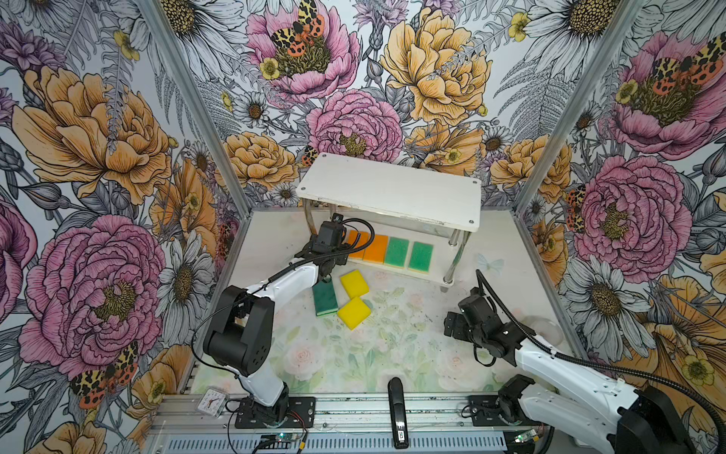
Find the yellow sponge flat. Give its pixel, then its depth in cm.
(355, 311), 93.4 cm
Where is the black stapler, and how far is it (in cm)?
(396, 393), 74.9 cm
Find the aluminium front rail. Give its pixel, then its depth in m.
(438, 423), 0.738 m
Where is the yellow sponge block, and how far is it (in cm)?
(355, 285), 99.2 cm
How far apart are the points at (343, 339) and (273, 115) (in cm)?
76.7
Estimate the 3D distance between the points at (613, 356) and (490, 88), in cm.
86.3
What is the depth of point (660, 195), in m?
0.676
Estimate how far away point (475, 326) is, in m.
0.678
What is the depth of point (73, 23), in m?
0.551
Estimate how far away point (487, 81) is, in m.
0.892
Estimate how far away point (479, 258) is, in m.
1.089
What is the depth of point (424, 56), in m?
0.844
